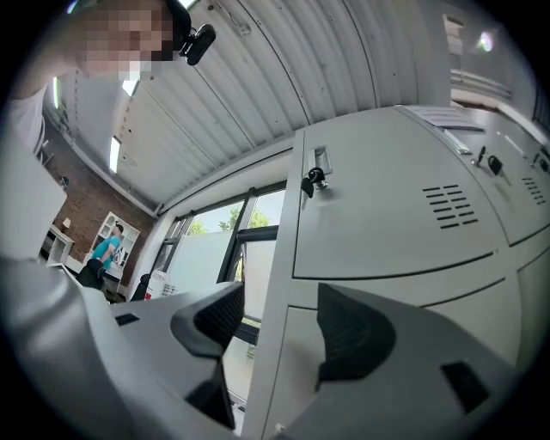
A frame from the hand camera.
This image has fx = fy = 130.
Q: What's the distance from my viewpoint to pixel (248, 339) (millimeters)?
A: Roughly 710 millimeters from the viewpoint.
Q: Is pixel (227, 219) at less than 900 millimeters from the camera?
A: No.
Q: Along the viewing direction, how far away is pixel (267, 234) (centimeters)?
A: Looks like 115.1 centimeters.
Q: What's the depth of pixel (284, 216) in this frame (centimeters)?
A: Somewhere near 20.4 centimeters.
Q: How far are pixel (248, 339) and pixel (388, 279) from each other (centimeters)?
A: About 103.6 centimeters, straight-line.
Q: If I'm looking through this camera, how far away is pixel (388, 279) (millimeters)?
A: Approximately 95 millimeters.
